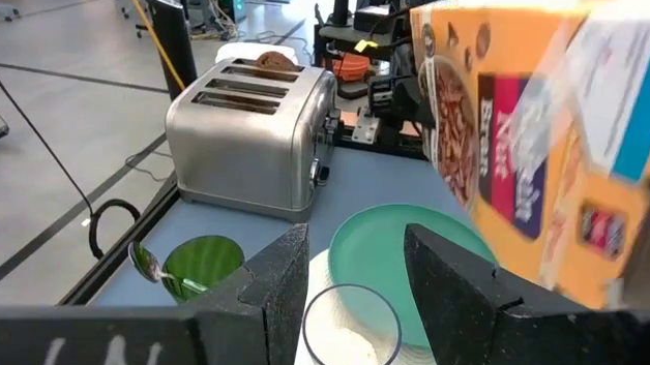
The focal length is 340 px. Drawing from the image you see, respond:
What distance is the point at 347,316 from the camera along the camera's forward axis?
1.130 ft

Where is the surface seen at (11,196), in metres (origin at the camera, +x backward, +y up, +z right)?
(-1.910, -0.083, -1.778)

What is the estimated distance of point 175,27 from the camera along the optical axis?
1362 millimetres

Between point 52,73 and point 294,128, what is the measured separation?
3775 millimetres

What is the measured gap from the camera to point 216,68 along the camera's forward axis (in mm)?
627

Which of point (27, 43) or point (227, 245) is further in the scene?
point (27, 43)

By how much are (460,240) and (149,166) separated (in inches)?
81.48

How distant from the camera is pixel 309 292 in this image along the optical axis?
0.500 metres

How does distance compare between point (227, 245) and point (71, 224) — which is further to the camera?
point (71, 224)

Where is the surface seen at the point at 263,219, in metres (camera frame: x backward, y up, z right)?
(-0.610, -0.068, -0.111)

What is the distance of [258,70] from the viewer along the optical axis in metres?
0.638

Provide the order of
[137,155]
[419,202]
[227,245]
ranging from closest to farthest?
[227,245] < [419,202] < [137,155]

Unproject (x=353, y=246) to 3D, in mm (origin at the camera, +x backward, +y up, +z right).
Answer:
(-556, -106, 47)

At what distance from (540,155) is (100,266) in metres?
0.570

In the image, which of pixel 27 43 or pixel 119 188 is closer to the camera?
pixel 119 188

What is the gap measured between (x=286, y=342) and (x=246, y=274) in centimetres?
1.8

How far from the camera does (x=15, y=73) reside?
10.320 feet

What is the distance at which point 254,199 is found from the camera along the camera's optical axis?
1.898ft

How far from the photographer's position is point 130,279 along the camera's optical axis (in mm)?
502

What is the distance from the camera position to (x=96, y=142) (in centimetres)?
231.7

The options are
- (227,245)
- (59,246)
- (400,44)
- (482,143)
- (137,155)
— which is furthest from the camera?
(137,155)

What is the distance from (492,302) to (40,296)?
1.912 meters
